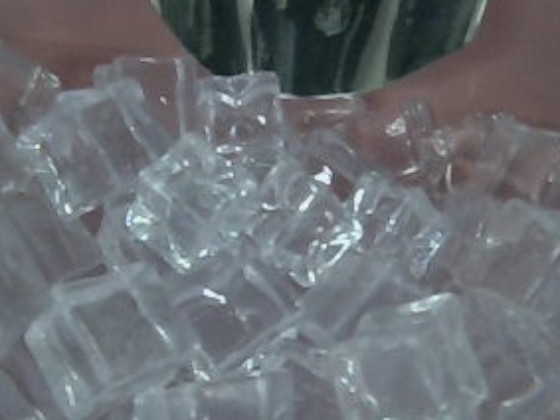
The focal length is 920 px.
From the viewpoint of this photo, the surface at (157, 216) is nineteen centimetres away.
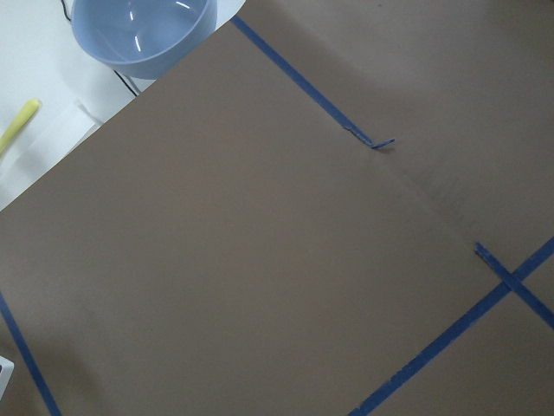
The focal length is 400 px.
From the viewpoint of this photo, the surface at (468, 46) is forty centimetres away.
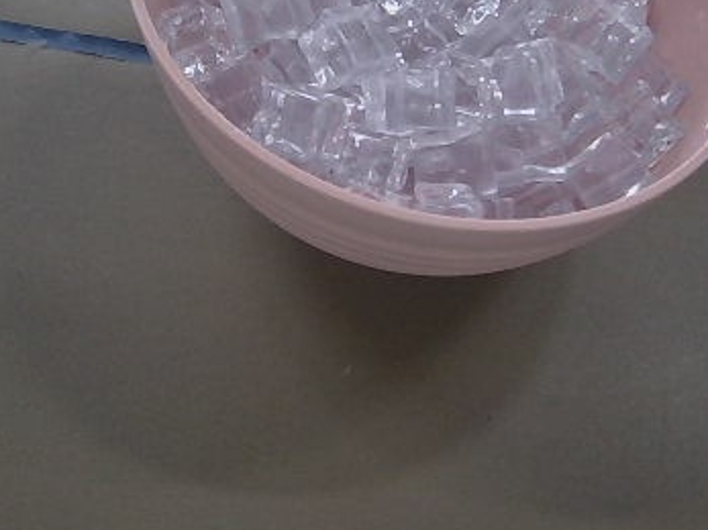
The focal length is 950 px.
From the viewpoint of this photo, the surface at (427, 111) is thirty centimetres away.
